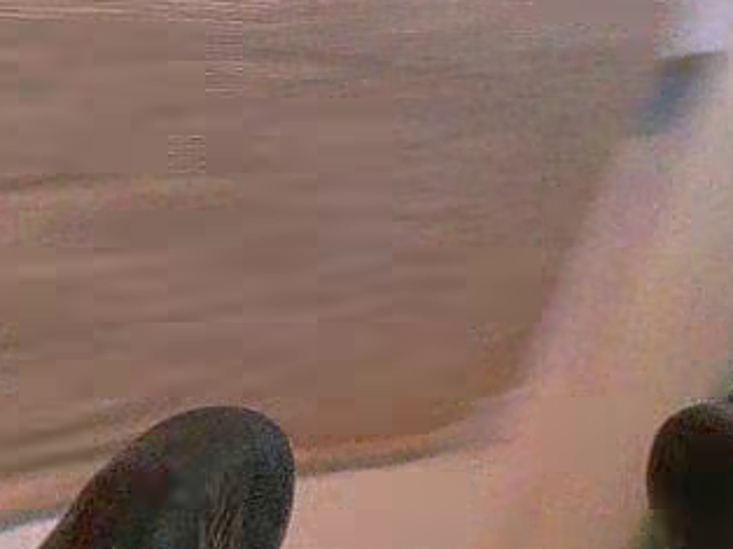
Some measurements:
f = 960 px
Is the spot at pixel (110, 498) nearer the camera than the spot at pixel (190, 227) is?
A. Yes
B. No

A. Yes

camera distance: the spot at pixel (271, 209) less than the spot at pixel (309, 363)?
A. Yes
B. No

A. Yes

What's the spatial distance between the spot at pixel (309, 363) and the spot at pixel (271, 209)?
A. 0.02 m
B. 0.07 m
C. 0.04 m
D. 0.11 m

B. 0.07 m

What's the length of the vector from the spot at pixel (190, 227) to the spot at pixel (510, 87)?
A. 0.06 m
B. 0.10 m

B. 0.10 m

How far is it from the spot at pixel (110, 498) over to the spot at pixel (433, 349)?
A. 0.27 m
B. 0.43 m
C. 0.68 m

A. 0.27 m

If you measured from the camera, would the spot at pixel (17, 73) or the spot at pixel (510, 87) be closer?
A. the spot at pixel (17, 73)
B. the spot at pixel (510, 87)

A. the spot at pixel (17, 73)

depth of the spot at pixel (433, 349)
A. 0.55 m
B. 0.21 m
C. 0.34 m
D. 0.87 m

C. 0.34 m

